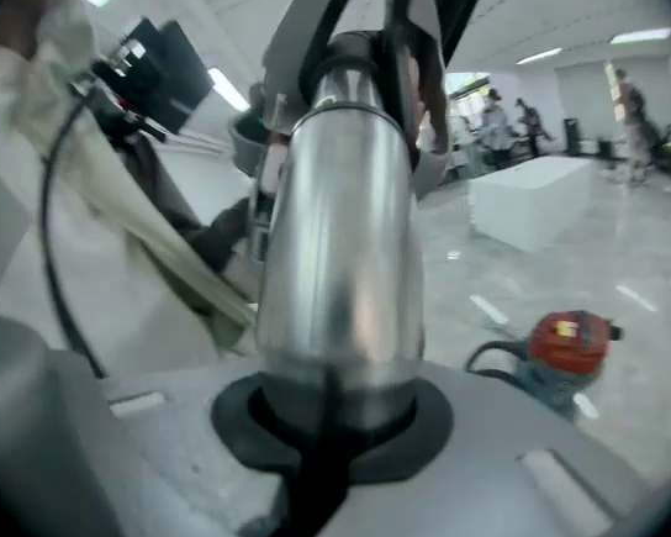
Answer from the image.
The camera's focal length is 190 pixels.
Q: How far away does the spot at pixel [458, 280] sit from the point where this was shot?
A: 1.357 metres or so.
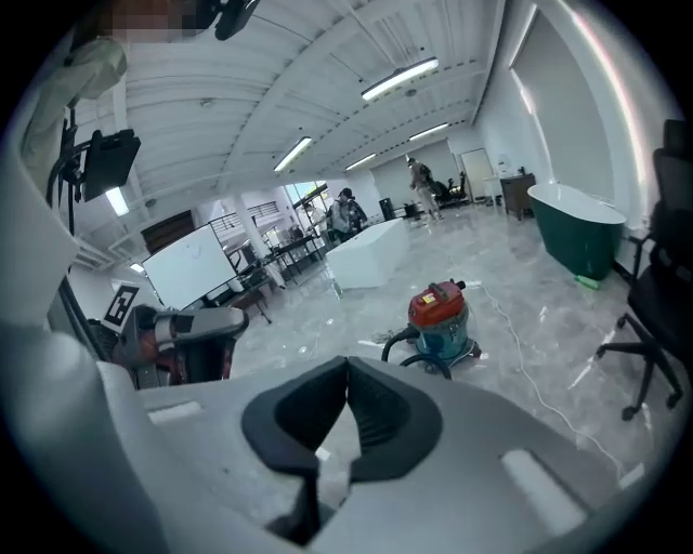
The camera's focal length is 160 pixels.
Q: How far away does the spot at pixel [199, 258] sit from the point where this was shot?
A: 1.860 metres or so.
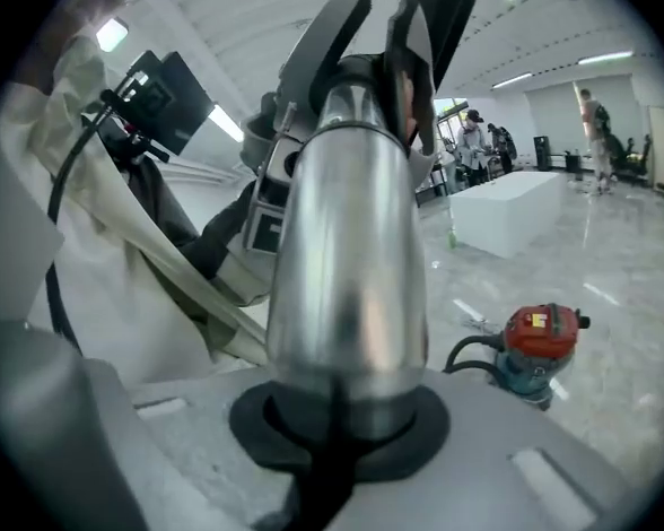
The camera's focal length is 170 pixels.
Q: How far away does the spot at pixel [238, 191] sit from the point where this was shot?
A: 4.510 metres or so.
